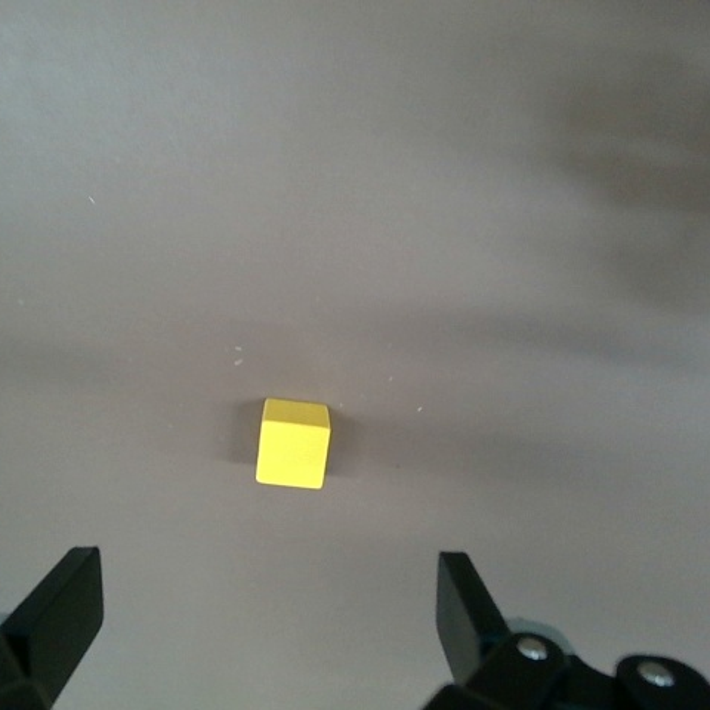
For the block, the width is 0.05 m.
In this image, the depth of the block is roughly 0.41 m.
